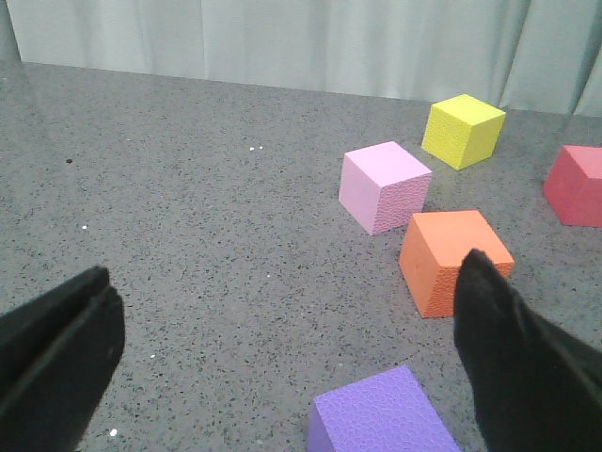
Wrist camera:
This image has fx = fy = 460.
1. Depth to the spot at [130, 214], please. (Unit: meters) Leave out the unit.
0.46
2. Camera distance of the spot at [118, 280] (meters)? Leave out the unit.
0.39
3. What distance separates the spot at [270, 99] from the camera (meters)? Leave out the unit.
0.67
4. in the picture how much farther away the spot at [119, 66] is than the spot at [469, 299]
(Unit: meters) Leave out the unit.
0.62
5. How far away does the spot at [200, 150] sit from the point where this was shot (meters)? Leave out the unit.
0.56
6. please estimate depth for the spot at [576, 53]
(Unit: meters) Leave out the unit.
0.63
